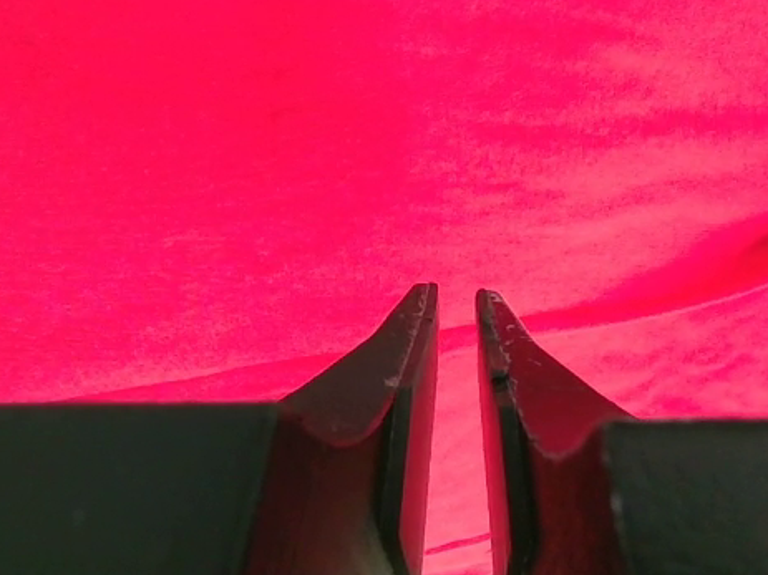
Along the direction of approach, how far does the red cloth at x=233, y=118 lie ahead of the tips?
4.4 cm

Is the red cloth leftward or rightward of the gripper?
left

